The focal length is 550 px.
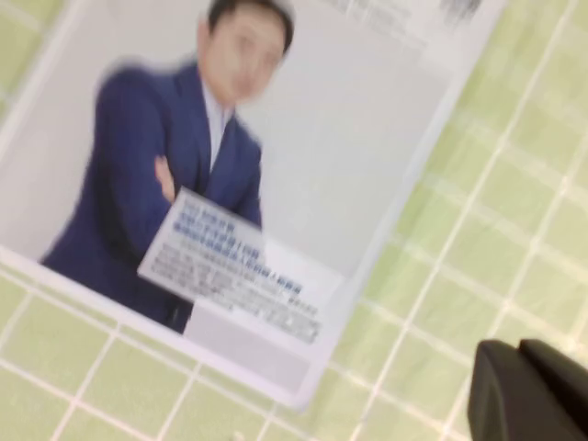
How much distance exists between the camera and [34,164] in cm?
29.5

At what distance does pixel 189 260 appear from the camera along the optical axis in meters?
0.31

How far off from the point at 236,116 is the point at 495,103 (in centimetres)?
15.8

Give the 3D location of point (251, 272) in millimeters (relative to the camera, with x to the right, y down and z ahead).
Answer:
(-21, 21, 311)

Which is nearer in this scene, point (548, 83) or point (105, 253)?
point (105, 253)

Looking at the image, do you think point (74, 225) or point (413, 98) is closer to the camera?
point (74, 225)

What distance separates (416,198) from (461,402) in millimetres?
123

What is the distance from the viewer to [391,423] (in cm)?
32.0

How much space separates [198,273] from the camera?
30.6cm

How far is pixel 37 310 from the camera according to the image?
0.963 feet

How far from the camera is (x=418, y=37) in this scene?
1.080 ft

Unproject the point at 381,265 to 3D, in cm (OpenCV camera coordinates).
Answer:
(5.5, 1.8, 32.5)

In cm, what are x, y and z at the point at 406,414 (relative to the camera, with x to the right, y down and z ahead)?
(6.8, 10.4, 32.2)

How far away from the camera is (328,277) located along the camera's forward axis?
0.32 meters

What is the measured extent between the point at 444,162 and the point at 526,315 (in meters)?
0.11

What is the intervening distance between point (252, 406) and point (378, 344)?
0.08 meters

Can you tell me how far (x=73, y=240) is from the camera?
29.7 cm

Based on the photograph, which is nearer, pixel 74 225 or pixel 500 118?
pixel 74 225

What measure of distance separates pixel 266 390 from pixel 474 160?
18.4cm

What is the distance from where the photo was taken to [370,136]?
324 millimetres

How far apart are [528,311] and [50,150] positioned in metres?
0.29
